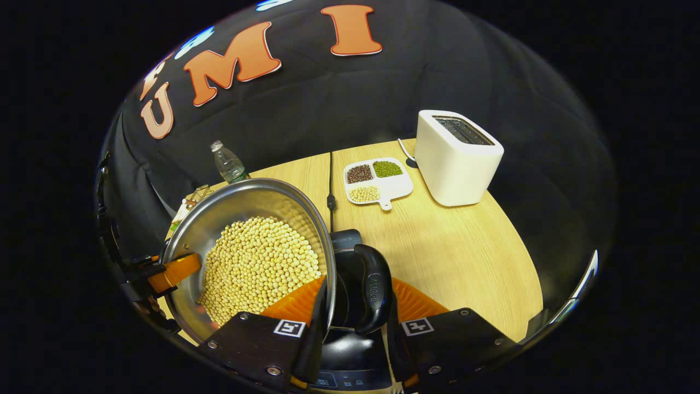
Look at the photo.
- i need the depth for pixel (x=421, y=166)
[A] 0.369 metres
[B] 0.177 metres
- [A] 0.369 metres
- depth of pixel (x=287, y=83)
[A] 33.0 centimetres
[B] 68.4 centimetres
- [A] 33.0 centimetres
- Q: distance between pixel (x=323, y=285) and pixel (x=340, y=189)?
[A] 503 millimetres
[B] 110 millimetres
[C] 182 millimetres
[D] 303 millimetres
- [D] 303 millimetres
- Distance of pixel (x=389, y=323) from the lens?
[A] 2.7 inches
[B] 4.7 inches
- [A] 2.7 inches
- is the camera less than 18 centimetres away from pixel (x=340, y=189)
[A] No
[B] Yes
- [A] No
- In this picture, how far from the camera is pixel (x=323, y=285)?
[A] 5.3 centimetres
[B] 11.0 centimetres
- [B] 11.0 centimetres
